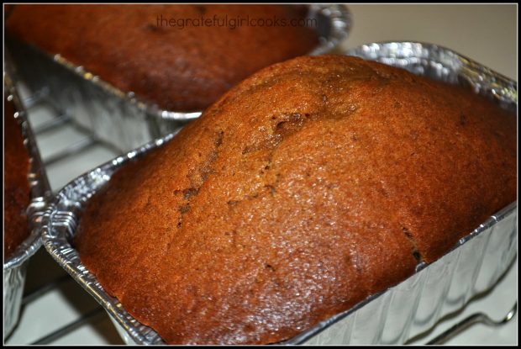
Which is nearer to us in this shot, the spot at (276, 286) or the spot at (7, 171)? The spot at (276, 286)
Which is nearer to us in this shot, the spot at (36, 8) or the spot at (509, 199)? The spot at (509, 199)
For this image, determine the depth of the aluminum foil loaf pan at (124, 105). 38.8 centimetres
How much is the distance from the aluminum foil loaf pan at (124, 105) to the loaf of pumpkin bread at (167, 44)? 2.7 centimetres
From the camera, how far is the loaf of pumpkin bread at (167, 44)? 39.6 centimetres
For the log: distance between the spot at (276, 286) and the spot at (509, 199)? 7.6 centimetres
